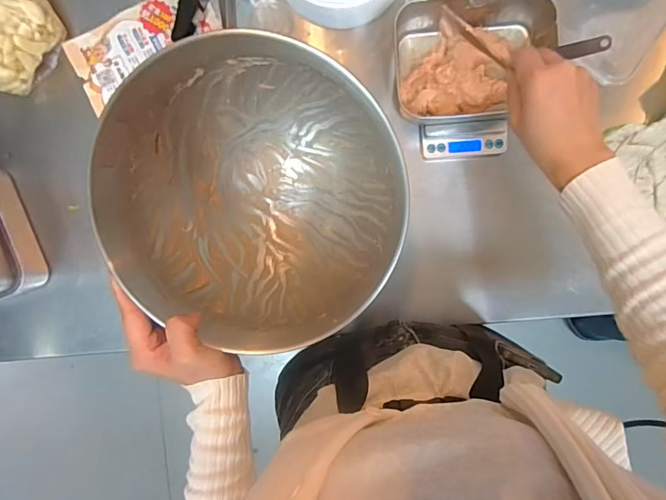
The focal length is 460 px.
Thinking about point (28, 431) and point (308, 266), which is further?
point (28, 431)

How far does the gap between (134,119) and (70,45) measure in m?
0.320

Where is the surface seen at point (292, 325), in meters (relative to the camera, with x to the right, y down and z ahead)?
(-0.041, 0.079, 0.468)

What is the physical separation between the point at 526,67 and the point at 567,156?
0.276 ft

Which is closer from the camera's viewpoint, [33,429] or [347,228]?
[347,228]

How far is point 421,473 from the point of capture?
268mm

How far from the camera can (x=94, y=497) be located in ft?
5.859

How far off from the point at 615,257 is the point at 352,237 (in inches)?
10.83

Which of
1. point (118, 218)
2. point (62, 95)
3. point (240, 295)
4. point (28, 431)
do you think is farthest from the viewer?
point (28, 431)

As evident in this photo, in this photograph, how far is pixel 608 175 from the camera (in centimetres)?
37.8

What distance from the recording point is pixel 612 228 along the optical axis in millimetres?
366

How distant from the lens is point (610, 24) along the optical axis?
1.935 feet

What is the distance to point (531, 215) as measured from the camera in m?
0.636

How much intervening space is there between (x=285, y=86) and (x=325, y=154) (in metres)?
0.090

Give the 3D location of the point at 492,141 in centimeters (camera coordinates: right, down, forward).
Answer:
(20.1, -13.3, 58.4)

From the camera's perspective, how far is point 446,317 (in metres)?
0.641

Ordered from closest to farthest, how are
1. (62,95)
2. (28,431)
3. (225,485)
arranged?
(225,485) < (62,95) < (28,431)

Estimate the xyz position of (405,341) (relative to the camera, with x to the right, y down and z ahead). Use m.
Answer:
(0.078, 0.099, 0.482)

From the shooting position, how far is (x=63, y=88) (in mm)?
655

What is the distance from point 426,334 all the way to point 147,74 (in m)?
0.362

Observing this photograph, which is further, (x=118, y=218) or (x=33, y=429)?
(x=33, y=429)

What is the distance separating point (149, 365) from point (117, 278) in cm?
7.5

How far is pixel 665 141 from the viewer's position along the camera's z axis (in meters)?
0.581
